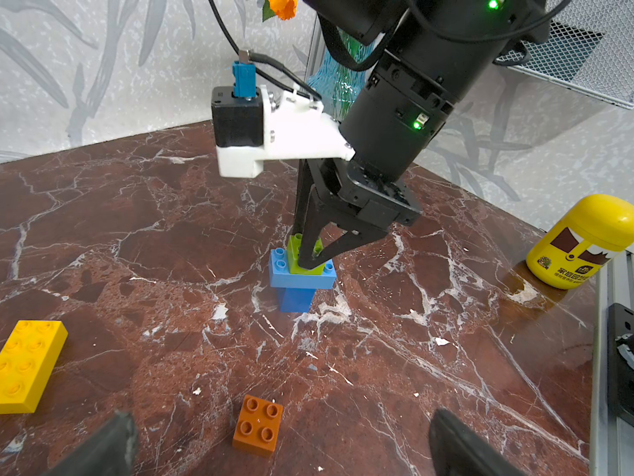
Question: What is the remaining forward travel for the fingers to reach the small green brick at (290, 256)?
[1] 122 millimeters
[2] 191 millimeters
Answer: [2]

Question: Which way is the long yellow lego brick at (15, 382) from the gripper, left or right?
[1] right
[2] left
Answer: [2]

Question: Give the along-axis distance from the fingertip plane to the long yellow lego brick at (15, 382).
[1] 317 millimeters
[2] 592 millimeters
[3] 169 millimeters
[4] 90 millimeters
Answer: [4]

Question: How far off are the gripper fingertips from the small orange brick at (259, 420)?
[1] 148 millimeters
[2] 87 millimeters
Answer: [1]

